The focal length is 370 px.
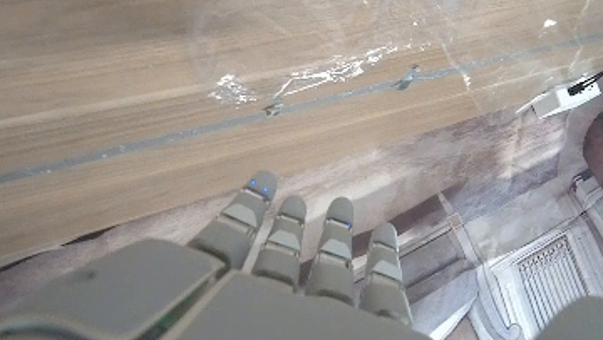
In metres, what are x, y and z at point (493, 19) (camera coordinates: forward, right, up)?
(0.375, 0.200, 0.144)

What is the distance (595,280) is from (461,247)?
333mm

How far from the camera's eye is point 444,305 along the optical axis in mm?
614

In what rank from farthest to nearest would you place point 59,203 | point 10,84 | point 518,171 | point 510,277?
point 518,171, point 510,277, point 59,203, point 10,84

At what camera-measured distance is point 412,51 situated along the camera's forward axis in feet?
1.25

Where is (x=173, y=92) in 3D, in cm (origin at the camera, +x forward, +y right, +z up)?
(31.6, -9.6, 5.3)

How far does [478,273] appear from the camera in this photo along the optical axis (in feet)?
2.10

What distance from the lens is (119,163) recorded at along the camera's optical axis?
403 millimetres

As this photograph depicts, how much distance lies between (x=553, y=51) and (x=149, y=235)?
2.206ft

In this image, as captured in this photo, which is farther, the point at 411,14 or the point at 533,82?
the point at 533,82

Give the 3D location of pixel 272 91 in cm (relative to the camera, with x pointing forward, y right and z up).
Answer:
(36.6, -2.4, 6.6)

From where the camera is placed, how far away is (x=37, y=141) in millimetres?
319

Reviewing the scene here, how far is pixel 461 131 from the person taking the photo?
0.76m

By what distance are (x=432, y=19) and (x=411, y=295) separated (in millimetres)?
435

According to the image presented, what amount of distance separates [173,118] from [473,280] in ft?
1.84

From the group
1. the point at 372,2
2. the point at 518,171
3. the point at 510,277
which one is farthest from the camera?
the point at 518,171

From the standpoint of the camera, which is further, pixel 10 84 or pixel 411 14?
pixel 411 14

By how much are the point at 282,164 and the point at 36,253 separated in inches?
14.20

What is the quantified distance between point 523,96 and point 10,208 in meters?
0.86

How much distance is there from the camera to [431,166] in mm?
713

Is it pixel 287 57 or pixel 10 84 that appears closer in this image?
pixel 10 84

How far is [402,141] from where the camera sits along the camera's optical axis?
728 millimetres

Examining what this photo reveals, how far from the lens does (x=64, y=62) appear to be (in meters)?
0.25
